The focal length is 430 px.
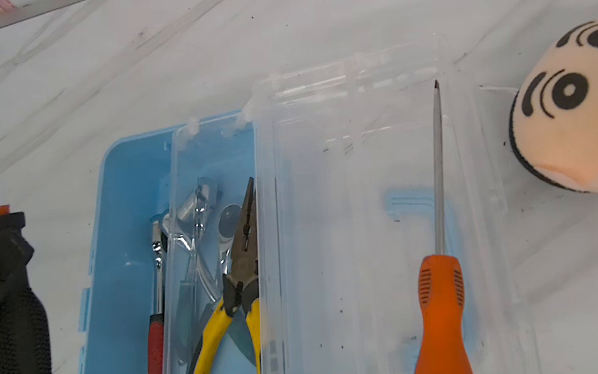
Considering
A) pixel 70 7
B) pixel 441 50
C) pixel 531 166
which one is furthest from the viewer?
pixel 70 7

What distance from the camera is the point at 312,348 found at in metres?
0.351

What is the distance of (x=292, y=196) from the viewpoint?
39.2 cm

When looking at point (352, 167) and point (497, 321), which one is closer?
point (497, 321)

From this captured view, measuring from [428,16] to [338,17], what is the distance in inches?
3.58

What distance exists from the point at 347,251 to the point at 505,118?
0.550ft

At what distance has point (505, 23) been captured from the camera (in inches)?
14.02

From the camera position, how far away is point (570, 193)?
30.6cm

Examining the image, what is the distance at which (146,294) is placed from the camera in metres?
0.408

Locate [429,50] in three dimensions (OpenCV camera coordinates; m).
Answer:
(0.120, -0.118, 0.377)

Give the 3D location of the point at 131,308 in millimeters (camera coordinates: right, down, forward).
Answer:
(-143, 97, 390)

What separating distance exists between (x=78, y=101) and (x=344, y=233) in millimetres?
366

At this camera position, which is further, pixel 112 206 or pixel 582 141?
pixel 112 206

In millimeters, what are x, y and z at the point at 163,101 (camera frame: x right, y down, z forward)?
(-147, -89, 480)

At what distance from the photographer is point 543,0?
349 mm

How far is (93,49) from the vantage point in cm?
54.4

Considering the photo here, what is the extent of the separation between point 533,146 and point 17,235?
283 millimetres

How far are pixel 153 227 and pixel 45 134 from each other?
228mm

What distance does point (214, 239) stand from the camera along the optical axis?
0.403 metres

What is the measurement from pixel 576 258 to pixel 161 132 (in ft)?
1.119

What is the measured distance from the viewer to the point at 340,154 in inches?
15.16

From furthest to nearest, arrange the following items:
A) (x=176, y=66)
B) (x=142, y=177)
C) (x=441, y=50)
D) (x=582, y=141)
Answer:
(x=176, y=66), (x=142, y=177), (x=441, y=50), (x=582, y=141)

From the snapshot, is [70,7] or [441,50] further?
[70,7]
